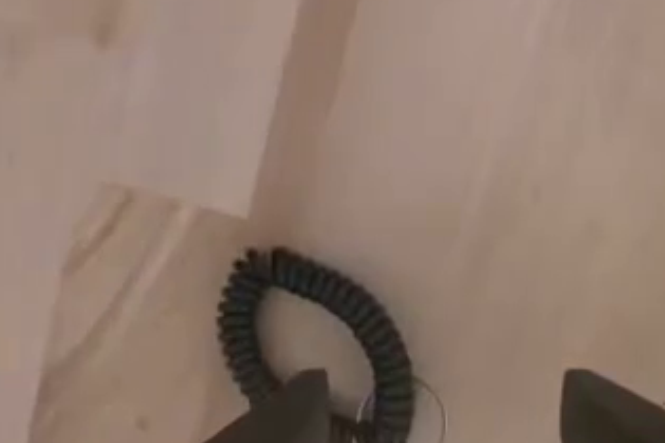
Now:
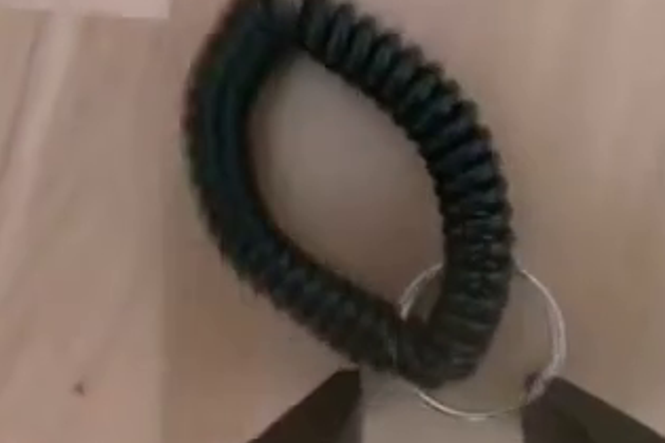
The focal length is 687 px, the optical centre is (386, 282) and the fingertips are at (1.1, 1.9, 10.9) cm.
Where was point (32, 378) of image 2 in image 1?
[112, 414]
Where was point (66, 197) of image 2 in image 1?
[161, 310]
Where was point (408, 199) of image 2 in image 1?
[351, 359]
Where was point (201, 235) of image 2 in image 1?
[223, 364]
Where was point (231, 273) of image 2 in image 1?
[237, 388]
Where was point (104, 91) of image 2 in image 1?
[200, 252]
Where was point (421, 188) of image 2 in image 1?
[358, 354]
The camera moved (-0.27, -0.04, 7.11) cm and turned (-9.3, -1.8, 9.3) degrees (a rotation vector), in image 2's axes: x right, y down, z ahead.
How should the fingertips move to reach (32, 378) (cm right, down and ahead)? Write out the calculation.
In image 1: (112, 414)
Lens distortion: small
Without the rotation = (112, 414) rotated by (9.3, 1.8, -9.3) degrees = (158, 340)
Disparity in x = 158 - 32 = 126 px
Pixels from centre = 158 - 386 = -228 px
Depth = (focal length * move right - pixels from centre * move ahead) / disparity = (687 * (-0.27) - (-228) * 7.11) / 126 = (-185.49 - (-1621.08)) / 126 = 1435.59 / 126 = 11.4 cm
Right of the camera = (x - centre x) * depth / focal length = (32 - 386) * 11.4 / 687 = -5.9 cm
Down from the camera = (y - centre y) * depth / focal length = (378 - 282) * 11.4 / 687 = 1.6 cm
Offset = (right, down, depth) - fingertips = (-5.9, 1.6, 11.4) - (1.1, 1.9, 10.9) = (-7.0, -0.3, 0.5) cm
Would closing now pinch that exact spot? no
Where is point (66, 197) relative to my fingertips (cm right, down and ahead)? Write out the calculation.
In image 1: (161, 310)
Lens distortion: small
Without the rotation = (161, 310) rotated by (9.3, 1.8, -9.3) degrees = (183, 233)
Disparity in x = 183 - 66 = 117 px
Pixels from centre = 183 - 386 = -203 px
Depth = (focal length * move right - pixels from centre * move ahead) / disparity = (687 * (-0.27) - (-203) * 7.11) / 117 = (-185.49 - (-1443.33)) / 117 = 1257.84 / 117 = 10.8 cm
Right of the camera = (x - centre x) * depth / focal length = (66 - 386) * 10.8 / 687 = -5.0 cm
Down from the camera = (y - centre y) * depth / focal length = (197 - 282) * 10.8 / 687 = -1.3 cm
Offset = (right, down, depth) - fingertips = (-5.0, -1.3, 10.8) - (1.1, 1.9, 10.9) = (-6.1, -3.2, -0.1) cm
Would closing now pinch that exact spot? no
